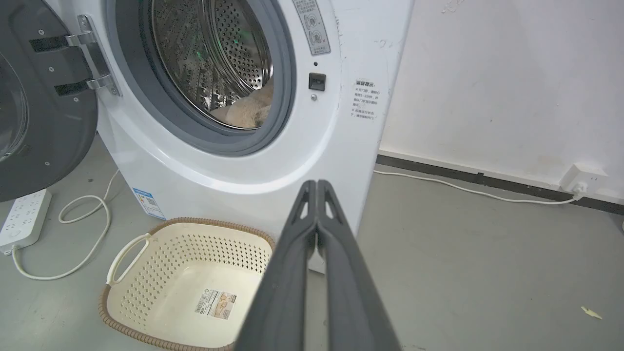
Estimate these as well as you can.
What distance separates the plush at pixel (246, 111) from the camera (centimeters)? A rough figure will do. Estimated at 55 centimeters.
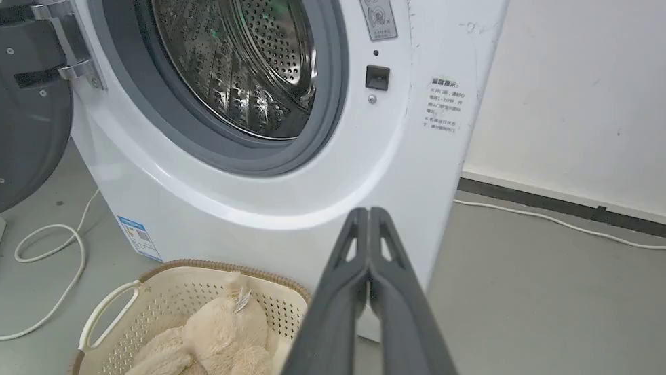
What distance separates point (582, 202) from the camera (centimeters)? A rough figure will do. Estimated at 80 centimeters.
